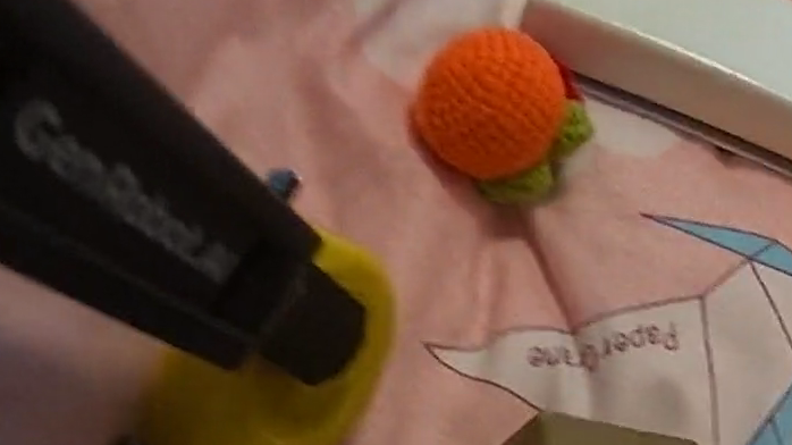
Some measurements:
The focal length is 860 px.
width across the orange crocheted ball (inches): 1.6
camera-to-orange crocheted ball distance (inches): 8.7
